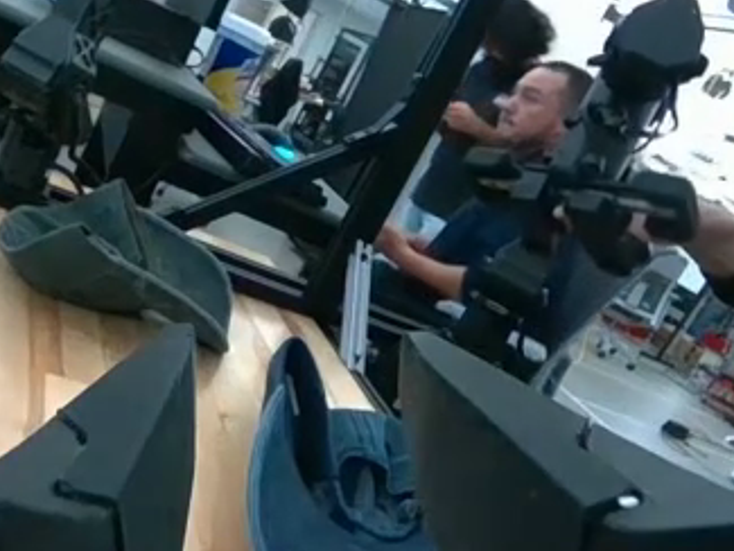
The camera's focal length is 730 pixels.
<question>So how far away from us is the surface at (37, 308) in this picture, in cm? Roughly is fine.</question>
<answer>That's 50 cm.</answer>
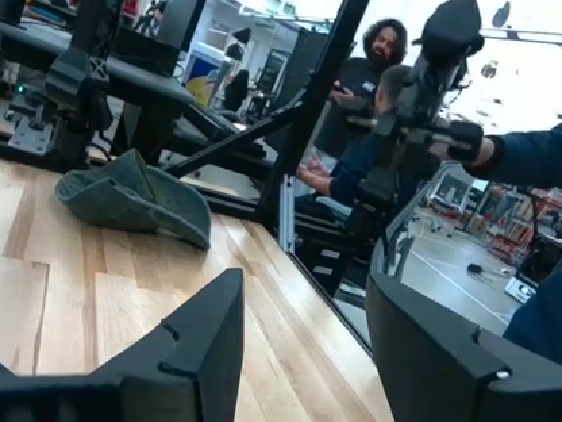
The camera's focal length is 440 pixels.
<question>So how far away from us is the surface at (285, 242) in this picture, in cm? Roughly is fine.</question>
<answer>That's 73 cm.</answer>
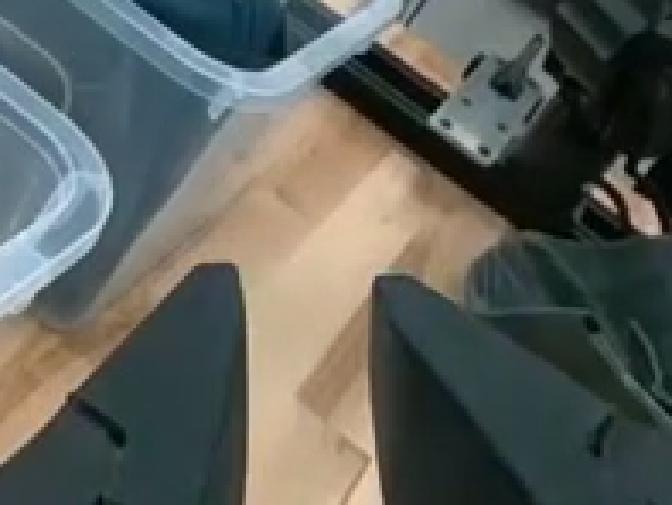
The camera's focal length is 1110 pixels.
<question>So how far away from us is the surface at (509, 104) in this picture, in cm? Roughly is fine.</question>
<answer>That's 75 cm.</answer>
